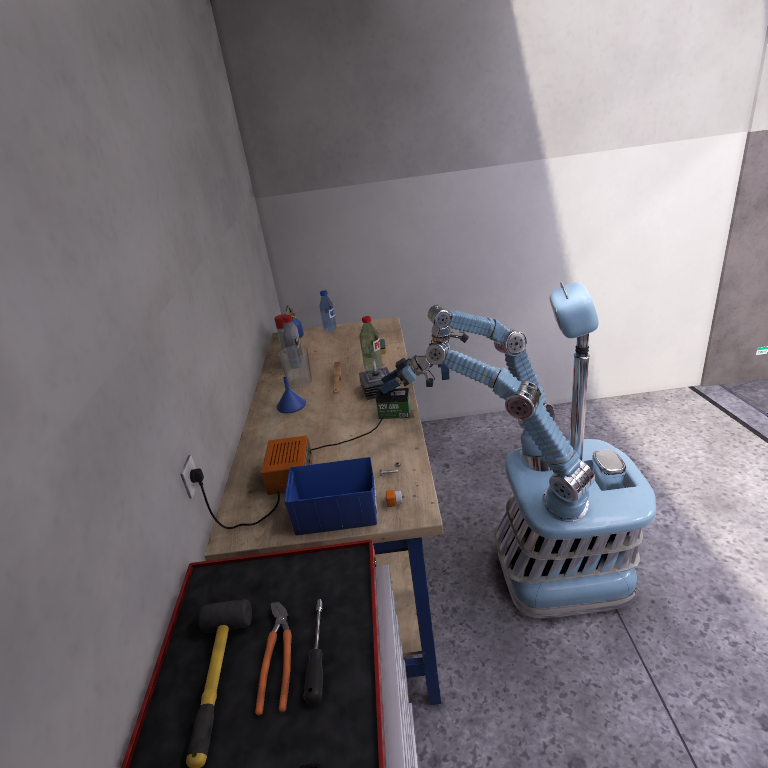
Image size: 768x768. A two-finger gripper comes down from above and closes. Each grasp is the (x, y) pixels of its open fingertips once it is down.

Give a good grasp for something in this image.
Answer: [[261, 656], [296, 652]]

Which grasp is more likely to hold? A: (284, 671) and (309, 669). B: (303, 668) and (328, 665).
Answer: B

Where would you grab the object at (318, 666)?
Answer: [[302, 680], [328, 677]]

